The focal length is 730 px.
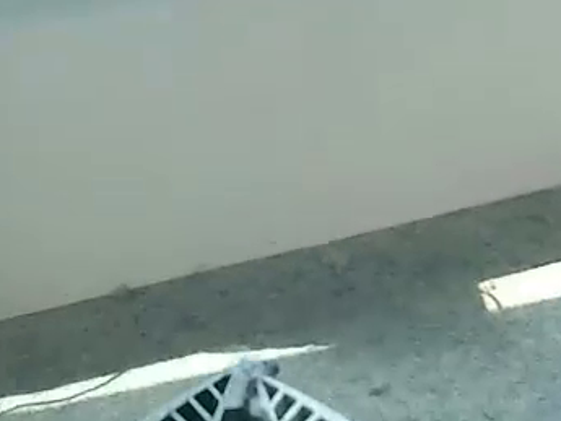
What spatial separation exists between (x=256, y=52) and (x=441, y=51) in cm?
13.0

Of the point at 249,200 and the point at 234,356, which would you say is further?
the point at 249,200

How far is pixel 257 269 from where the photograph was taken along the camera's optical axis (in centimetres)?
54.4

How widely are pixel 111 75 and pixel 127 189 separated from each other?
79mm

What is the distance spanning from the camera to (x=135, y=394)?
0.44m

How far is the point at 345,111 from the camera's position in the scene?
0.52m

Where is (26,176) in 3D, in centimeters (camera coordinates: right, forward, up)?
(-17.0, 49.6, 2.3)

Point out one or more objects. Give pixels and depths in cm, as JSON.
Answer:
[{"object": "pale wall", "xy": [246, 124], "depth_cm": 51.3}]

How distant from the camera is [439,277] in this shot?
49.6 centimetres

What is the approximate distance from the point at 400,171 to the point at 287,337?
163 millimetres

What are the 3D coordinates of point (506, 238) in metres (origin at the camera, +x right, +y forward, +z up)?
(0.162, 0.526, -0.020)

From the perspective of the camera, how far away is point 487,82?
1.757 feet

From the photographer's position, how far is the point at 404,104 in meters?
0.53

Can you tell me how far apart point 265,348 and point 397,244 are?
14.1cm

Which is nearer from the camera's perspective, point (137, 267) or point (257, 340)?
point (257, 340)

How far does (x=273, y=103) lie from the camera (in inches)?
20.12

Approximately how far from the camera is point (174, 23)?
0.48 meters

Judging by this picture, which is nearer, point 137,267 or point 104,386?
point 104,386
